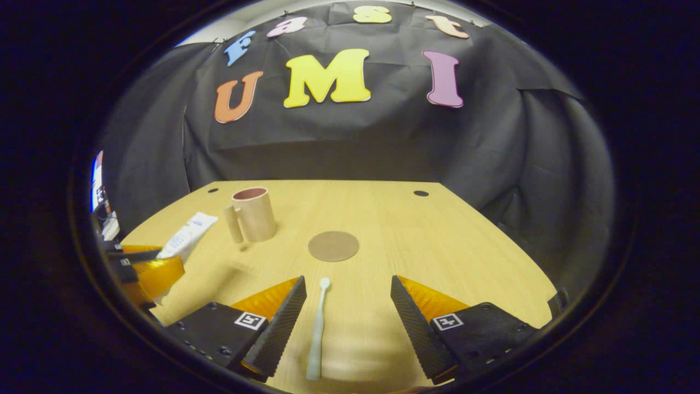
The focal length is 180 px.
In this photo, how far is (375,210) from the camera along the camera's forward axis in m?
0.437

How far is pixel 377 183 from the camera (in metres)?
0.653

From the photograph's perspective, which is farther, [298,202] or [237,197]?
[298,202]

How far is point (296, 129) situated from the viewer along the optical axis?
2.025 feet

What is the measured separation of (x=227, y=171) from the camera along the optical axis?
2.307 feet

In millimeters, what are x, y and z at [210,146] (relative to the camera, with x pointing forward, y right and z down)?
(655, -744, -329)

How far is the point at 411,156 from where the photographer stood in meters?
0.618

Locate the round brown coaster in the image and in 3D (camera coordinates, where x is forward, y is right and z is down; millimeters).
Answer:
[333,245], at (297, -31, 88)

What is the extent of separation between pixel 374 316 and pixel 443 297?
0.111m

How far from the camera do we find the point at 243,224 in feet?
0.911

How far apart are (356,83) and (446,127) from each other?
0.389 m

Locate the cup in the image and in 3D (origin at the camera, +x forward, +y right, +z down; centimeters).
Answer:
(252, 214), at (27.4, -17.5, 2.7)

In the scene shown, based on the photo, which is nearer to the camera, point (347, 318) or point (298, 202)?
point (347, 318)

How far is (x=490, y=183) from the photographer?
545 mm

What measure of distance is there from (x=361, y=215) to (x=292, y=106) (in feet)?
1.846

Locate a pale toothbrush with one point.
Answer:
(317, 325)

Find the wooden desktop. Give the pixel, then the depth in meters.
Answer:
(449, 241), 0.296 meters

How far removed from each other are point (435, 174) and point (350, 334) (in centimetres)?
66.4

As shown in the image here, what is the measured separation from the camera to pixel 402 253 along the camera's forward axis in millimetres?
275

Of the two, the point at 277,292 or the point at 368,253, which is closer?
the point at 277,292

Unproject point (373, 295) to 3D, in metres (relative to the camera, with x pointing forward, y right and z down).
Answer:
(0.196, 0.028, 0.137)
